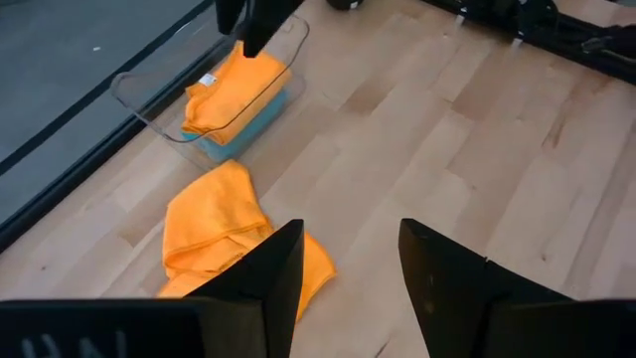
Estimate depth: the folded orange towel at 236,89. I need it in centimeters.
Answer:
47.3 centimeters.
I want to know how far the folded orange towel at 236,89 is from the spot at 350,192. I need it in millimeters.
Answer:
About 226 millimeters apart.
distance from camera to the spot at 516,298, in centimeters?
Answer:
Around 5.7 centimeters.
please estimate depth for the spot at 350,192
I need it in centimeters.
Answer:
Looks like 45.5 centimeters.
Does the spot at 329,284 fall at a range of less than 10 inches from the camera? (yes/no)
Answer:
no
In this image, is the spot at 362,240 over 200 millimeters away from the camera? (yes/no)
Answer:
yes
